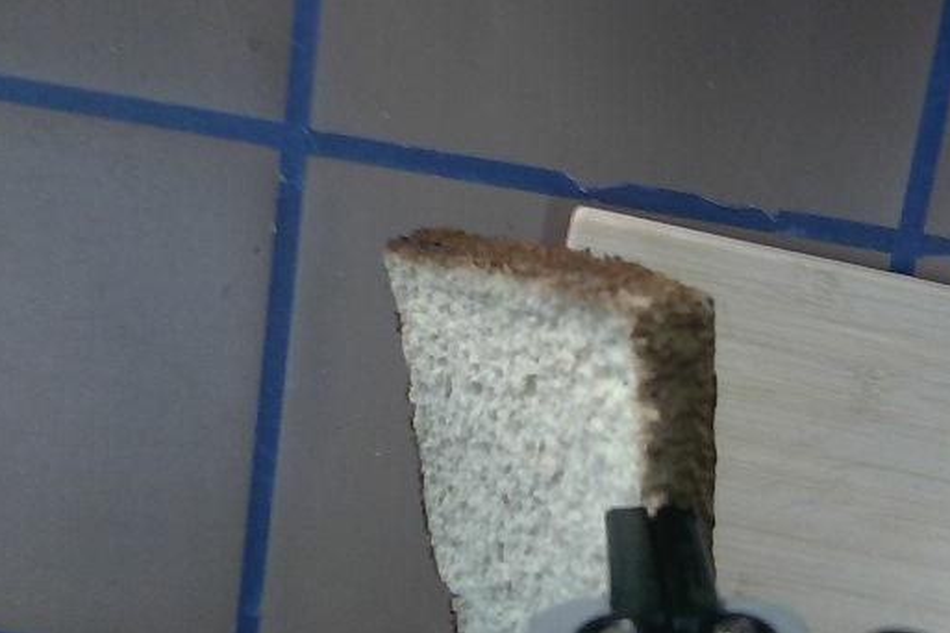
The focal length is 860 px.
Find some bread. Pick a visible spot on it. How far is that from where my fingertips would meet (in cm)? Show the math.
Where the fingertips would meet: pixel (650, 561), depth ≈ 16.0 cm
Bread: pixel (560, 363), depth ≈ 16.1 cm
Forward = object depth − fingertip depth = 16.1 − 16.0 = 0.1 cm
Right of the fingertips ≈ -1.7 cm
Down from the fingertips ≈ -3.7 cm
Total distance = √(forward² + right² + down²) = √(0.1² + (-1.7)² + (-3.7)²) = 4.1 cm
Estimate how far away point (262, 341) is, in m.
0.345
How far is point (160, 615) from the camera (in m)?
0.370
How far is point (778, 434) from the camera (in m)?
0.333
